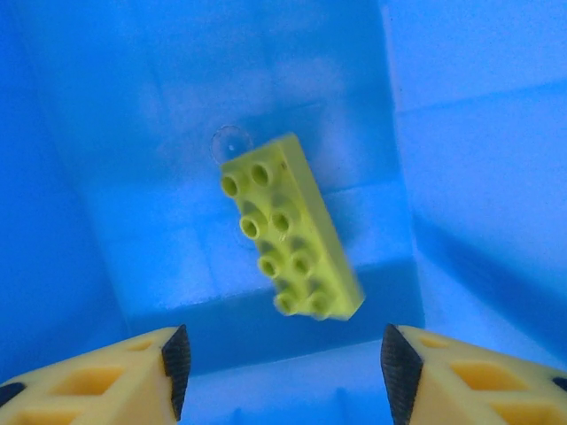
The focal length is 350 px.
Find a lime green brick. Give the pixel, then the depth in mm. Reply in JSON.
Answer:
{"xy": [291, 226], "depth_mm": 118}

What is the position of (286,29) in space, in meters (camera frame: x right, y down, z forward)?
(0.003, -0.064, 0.121)

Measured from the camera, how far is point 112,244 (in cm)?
13.7

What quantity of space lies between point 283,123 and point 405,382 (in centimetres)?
9.1

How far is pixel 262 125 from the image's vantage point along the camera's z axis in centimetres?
12.8

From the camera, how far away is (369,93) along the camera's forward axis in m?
0.126

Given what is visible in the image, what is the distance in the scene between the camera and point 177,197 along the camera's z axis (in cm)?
13.4

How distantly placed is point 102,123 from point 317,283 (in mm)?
98

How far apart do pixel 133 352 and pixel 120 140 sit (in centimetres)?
8.4

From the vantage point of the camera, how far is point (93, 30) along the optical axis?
119 mm

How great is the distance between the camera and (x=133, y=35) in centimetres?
12.0

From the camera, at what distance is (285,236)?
0.120 m

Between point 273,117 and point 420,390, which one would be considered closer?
point 420,390

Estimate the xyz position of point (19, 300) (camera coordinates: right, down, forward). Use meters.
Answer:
(-0.079, 0.026, 0.104)

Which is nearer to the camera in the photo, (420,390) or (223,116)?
(420,390)

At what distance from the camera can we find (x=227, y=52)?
12.2 centimetres
